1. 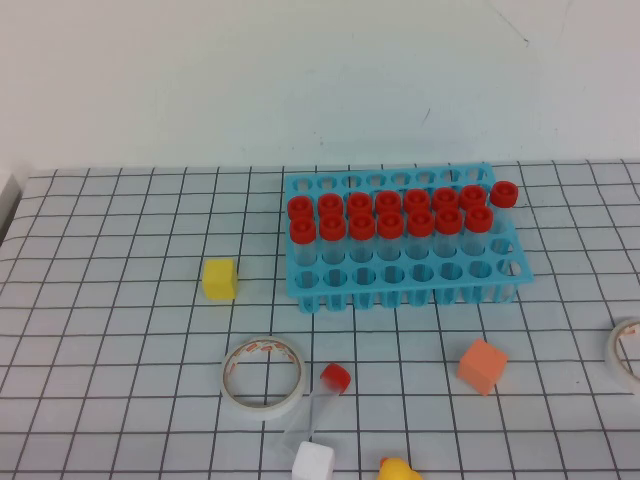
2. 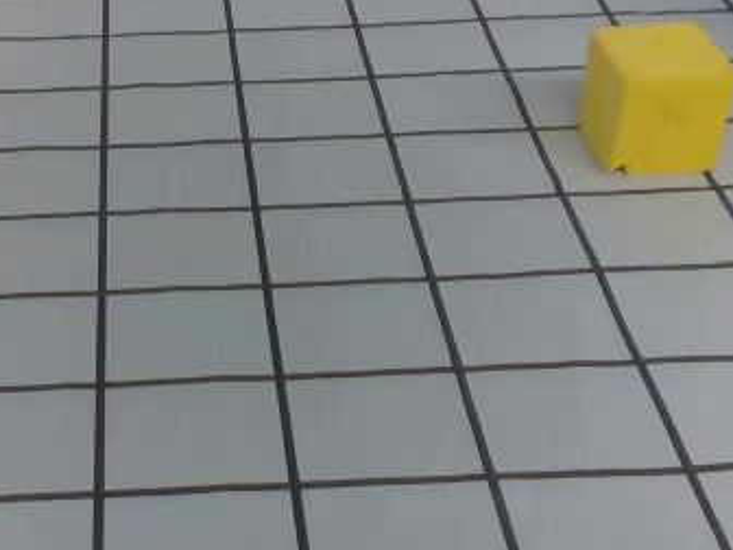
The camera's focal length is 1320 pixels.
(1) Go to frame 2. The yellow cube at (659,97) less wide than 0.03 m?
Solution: No
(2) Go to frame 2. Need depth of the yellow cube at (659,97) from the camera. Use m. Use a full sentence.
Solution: The distance between the lens and the yellow cube at (659,97) is 0.445 m.
